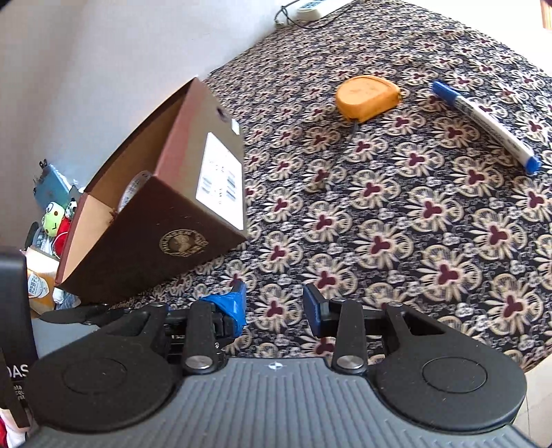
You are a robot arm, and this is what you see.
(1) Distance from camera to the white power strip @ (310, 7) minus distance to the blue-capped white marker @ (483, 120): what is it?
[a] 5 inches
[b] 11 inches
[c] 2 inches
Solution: b
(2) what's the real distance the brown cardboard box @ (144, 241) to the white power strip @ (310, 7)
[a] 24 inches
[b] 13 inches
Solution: a
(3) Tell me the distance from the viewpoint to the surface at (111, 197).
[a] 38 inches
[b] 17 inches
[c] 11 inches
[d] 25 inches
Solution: b
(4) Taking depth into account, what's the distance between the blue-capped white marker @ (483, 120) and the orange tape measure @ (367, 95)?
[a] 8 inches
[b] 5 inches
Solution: b
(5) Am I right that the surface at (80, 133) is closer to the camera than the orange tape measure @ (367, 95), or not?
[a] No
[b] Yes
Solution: a
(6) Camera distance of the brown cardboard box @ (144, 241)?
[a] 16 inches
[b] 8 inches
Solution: b
